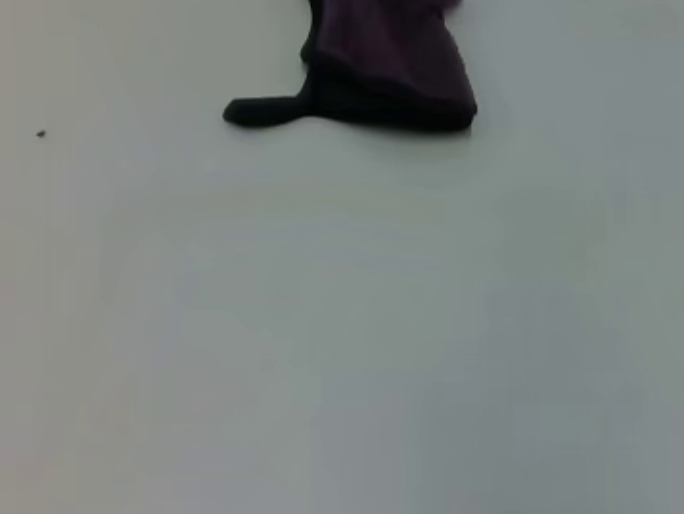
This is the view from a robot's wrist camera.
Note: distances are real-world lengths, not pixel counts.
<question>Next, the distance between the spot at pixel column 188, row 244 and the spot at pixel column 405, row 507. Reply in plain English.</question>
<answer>About 163 millimeters, straight-line.</answer>
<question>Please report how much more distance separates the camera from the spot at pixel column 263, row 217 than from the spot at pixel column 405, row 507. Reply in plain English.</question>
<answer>My estimate is 77 millimeters.</answer>
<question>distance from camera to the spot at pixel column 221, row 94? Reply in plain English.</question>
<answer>Its depth is about 601 millimeters.</answer>
